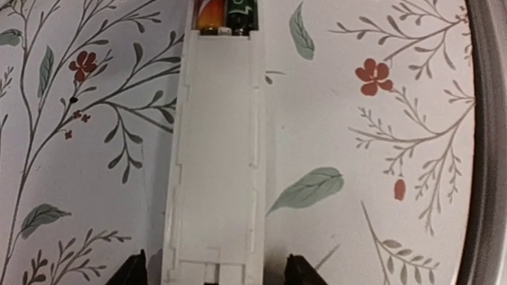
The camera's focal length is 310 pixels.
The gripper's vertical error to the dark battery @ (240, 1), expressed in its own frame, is 78 mm up.
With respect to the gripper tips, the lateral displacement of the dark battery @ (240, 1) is 9 mm right.
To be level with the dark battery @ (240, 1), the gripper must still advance 57 mm.
